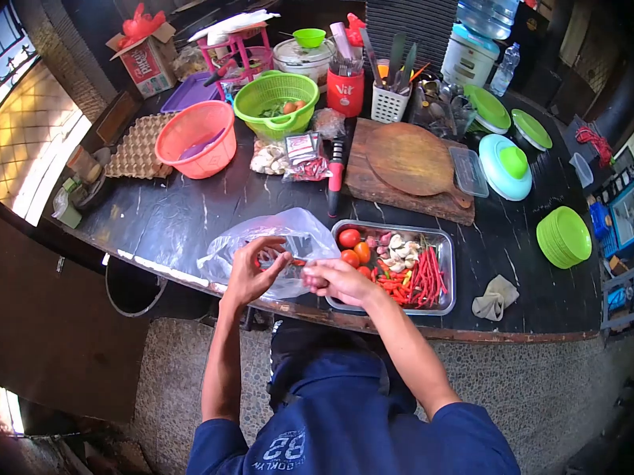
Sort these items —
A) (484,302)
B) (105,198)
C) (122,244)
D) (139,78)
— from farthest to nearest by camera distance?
(139,78)
(105,198)
(122,244)
(484,302)

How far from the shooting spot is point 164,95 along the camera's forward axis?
39.05 inches

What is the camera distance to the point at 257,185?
651 mm

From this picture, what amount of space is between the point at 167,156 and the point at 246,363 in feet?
3.752

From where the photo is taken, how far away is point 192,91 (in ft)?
2.927

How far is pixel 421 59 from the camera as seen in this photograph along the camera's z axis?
21.33 inches

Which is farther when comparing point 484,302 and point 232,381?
point 484,302

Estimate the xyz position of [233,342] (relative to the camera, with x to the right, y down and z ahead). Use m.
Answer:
(-0.144, 0.185, 0.379)

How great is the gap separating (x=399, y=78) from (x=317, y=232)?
50.2 cm

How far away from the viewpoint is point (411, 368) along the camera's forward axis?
374 mm

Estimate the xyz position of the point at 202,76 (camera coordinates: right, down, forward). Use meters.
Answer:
(-0.547, -0.790, 0.895)

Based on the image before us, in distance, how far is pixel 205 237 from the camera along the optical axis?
1.939 feet

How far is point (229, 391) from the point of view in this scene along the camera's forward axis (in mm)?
352

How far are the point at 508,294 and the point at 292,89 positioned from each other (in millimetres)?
912

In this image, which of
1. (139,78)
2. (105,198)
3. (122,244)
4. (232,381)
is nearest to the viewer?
(232,381)

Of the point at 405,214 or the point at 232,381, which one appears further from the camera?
the point at 405,214

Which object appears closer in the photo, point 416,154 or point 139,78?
point 416,154

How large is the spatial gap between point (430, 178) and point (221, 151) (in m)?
0.572

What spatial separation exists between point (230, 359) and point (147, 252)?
43.6 centimetres

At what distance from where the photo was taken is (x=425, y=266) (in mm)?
527

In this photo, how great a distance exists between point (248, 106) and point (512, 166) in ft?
2.854

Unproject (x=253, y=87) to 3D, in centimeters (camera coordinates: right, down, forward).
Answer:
(-20.2, -49.5, 66.9)

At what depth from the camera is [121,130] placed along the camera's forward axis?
847 mm
